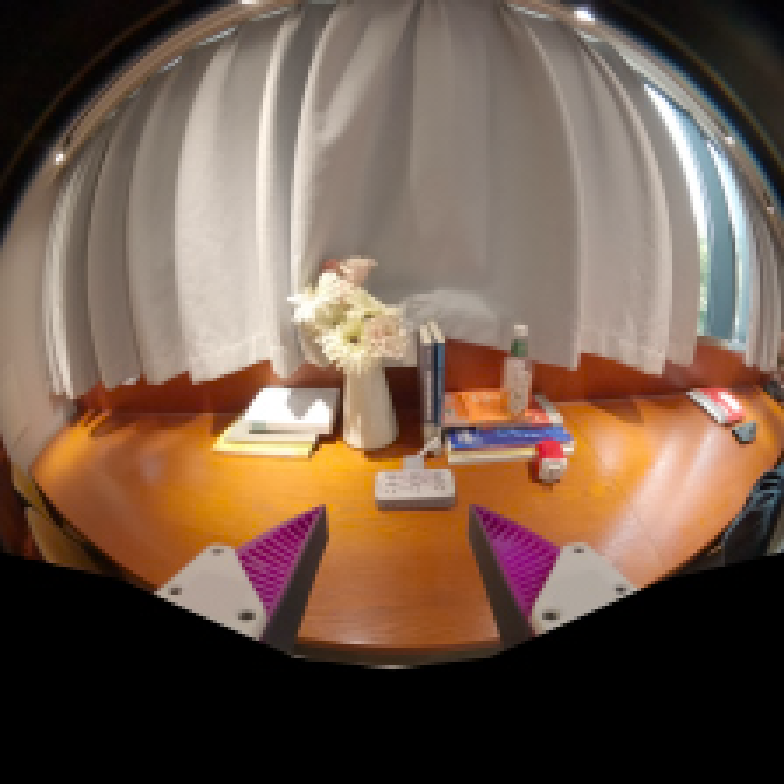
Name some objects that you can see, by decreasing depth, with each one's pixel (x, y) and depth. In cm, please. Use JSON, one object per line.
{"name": "book", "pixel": [309, 411], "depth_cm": 70.8}
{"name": "book", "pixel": [484, 407], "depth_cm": 69.3}
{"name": "book", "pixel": [274, 449], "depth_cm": 65.9}
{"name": "white flower vase", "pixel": [369, 421], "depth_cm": 64.6}
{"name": "book", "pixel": [463, 439], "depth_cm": 63.9}
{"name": "clear plastic bottle", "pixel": [516, 379], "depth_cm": 60.6}
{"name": "book", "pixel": [477, 456], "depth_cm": 60.2}
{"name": "book", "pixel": [425, 344], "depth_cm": 56.2}
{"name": "flower bouquet", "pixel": [348, 323], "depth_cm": 52.6}
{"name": "white power strip", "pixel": [404, 488], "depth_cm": 51.4}
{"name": "red and white cube", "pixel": [551, 467], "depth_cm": 50.2}

